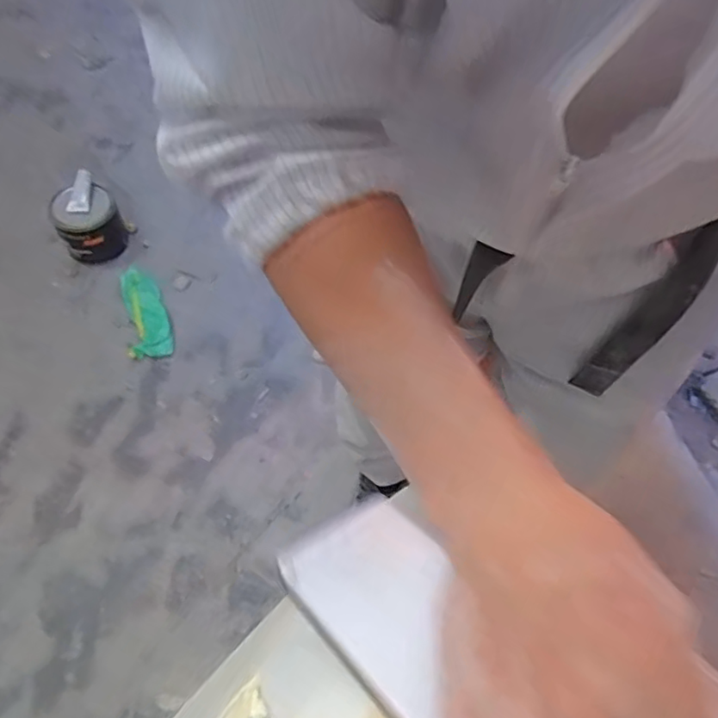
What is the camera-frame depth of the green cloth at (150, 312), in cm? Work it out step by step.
Opposite edges: (137, 267), (151, 358)
True span across the view: about 22.4 cm
Apparent span = sqrt((151 - 137)^2 + (358 - 267)^2) = 92 px
Focal length: about 600 px
Distance from the camera = focal length * true span / apparent span = 600 * 22.4 / 92 = 146.1 cm
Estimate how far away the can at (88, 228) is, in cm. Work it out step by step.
Opposite edges: (69, 188), (106, 262)
True span across the view: about 20.9 cm
Apparent span = sqrt((106 - 69)^2 + (262 - 188)^2) = 83 px
Distance from the camera = focal length * true span / apparent span = 600 * 20.9 / 83 = 151.1 cm
